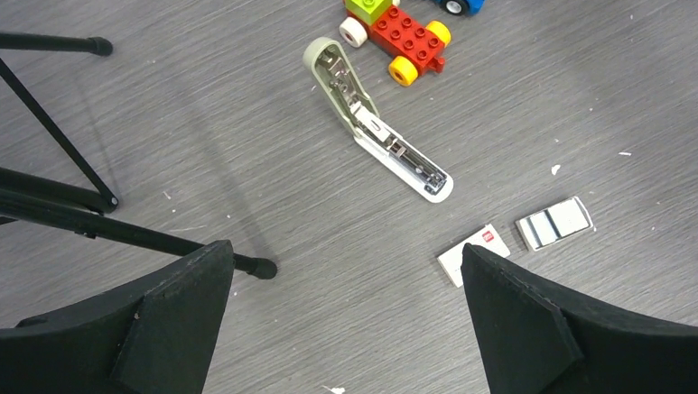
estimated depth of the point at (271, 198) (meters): 0.374
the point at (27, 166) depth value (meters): 0.402
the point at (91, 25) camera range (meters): 0.424
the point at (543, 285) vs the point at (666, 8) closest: point at (543, 285)
